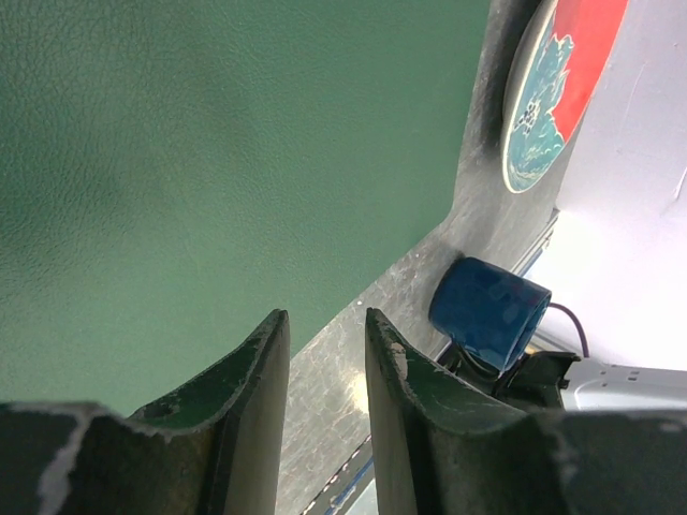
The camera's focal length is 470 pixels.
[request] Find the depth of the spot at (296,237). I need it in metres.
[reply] 0.236 m
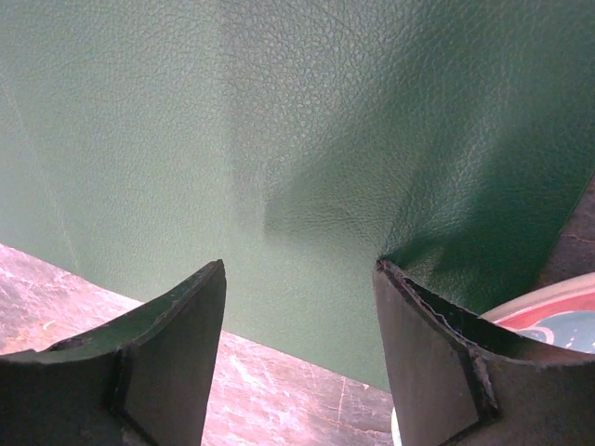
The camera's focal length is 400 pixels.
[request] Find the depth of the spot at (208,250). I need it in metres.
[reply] 0.189 m
